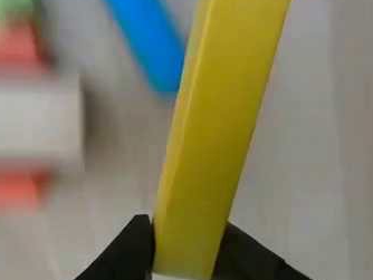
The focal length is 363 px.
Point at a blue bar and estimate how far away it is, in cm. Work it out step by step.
Position in the image: (136, 22)
Endpoints: (124, 36), (171, 11)
Size in pixels = √((171 - 124)² + (36 - 11)²) = 53 px
True size ≈ 2.0 cm
Distance = focal length · true size / size in pixels = 363 · 2.0 / 53 = 13.7 cm
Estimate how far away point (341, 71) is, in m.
0.17
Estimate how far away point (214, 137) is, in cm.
7.4
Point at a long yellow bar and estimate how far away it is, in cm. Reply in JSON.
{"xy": [220, 113], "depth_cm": 7.2}
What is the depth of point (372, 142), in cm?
17.2
